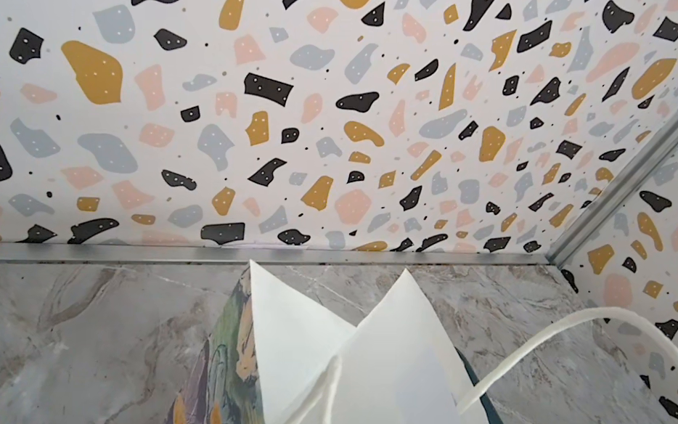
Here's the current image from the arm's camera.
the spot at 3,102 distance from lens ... 14.9 in.
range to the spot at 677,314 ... 30.9 in.
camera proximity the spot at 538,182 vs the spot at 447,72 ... The spot at 447,72.
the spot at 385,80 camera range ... 20.5 in.
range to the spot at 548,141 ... 27.7 in.
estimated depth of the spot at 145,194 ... 19.3 in.
